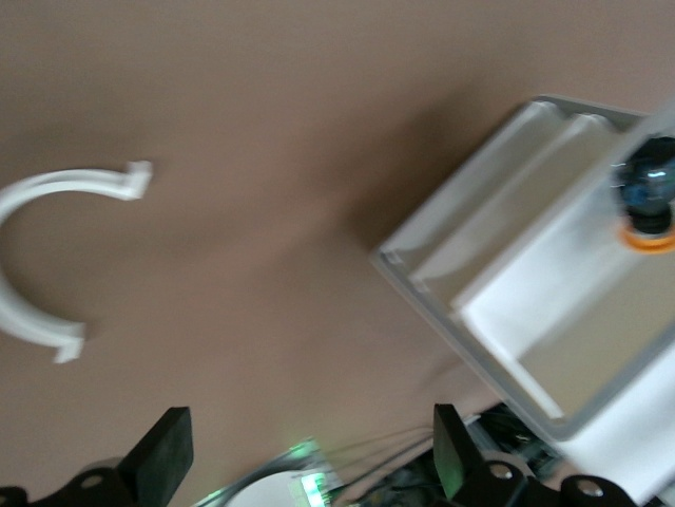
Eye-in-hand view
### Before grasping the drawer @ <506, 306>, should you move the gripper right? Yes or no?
yes

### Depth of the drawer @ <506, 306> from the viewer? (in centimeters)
Roughly 36.9 centimeters from the viewpoint.

